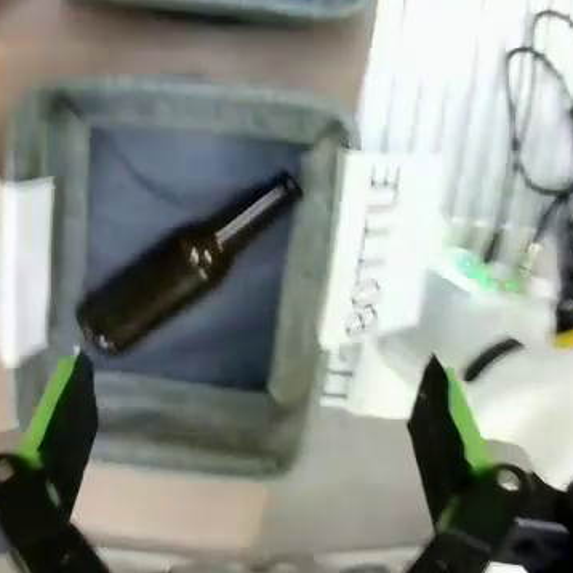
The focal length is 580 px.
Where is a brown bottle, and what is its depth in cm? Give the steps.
Location: (188, 263)
Opposite edges: (84, 336), (298, 186)
Size in pixels = √((298 − 84)² + (336 − 186)²) = 261 px
Physical size ≈ 19.7 cm
Distance = focal length × physical size ÷ size in pixels = 580 × 19.7 ÷ 261 = 43.8 cm
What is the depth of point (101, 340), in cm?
42.9
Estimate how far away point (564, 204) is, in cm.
59.3
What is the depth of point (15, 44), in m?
0.43
